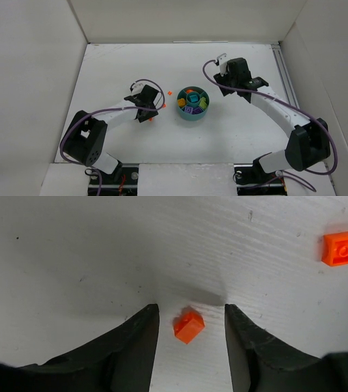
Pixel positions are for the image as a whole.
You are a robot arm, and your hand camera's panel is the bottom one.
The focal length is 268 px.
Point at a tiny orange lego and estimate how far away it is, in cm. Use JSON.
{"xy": [188, 326], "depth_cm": 15.1}
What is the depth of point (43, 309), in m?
0.14
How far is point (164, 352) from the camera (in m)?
0.16
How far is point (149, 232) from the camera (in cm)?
13.2
